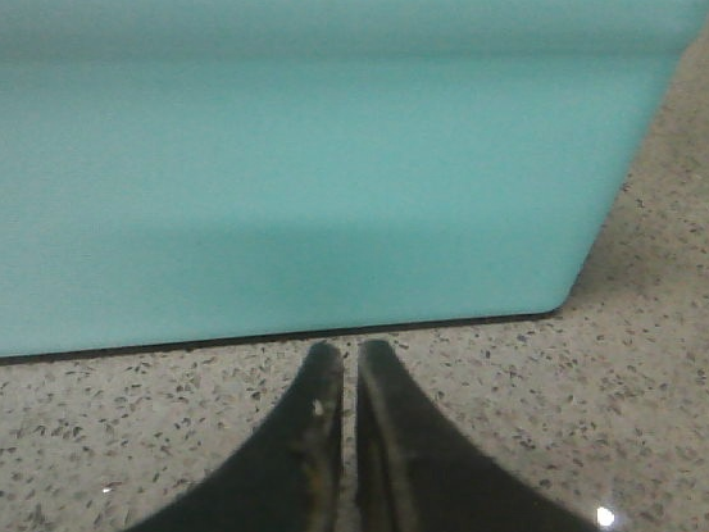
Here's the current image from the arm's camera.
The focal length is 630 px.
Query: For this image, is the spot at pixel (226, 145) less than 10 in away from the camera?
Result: Yes
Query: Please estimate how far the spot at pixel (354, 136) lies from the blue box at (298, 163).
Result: About 0.6 in, straight-line.
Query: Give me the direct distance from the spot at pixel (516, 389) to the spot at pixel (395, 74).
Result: My estimate is 3.8 in.
